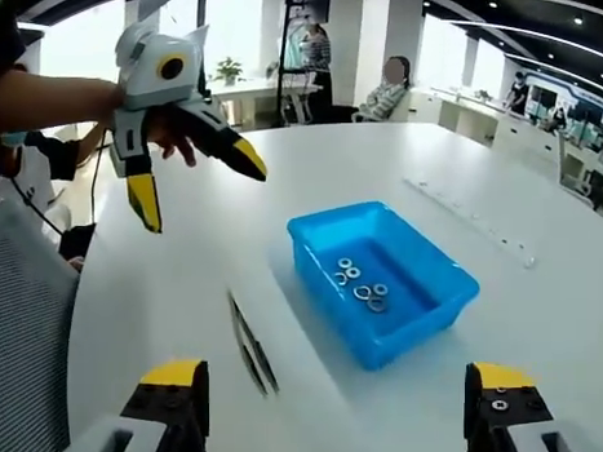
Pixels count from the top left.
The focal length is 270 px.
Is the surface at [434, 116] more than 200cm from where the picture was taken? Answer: yes
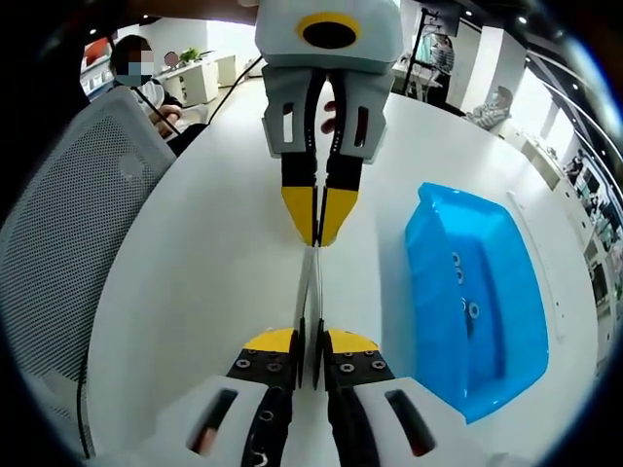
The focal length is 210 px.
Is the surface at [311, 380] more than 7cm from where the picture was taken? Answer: yes
